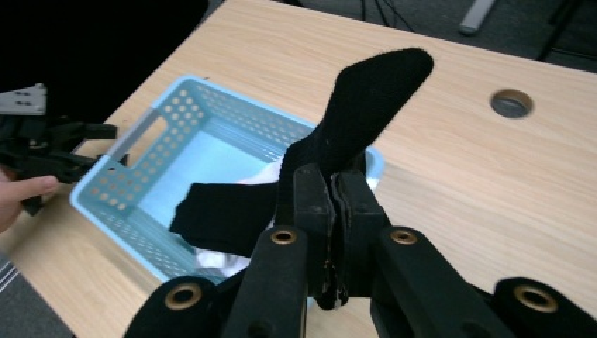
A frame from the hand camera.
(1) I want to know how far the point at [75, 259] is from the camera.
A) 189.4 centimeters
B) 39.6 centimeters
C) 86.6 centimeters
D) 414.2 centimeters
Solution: B
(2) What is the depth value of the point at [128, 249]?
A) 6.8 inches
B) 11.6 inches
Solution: B
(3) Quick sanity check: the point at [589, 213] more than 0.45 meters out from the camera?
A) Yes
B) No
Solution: B
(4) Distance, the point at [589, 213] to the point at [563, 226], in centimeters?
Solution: 3.0 centimeters
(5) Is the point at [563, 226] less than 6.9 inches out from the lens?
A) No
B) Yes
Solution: A
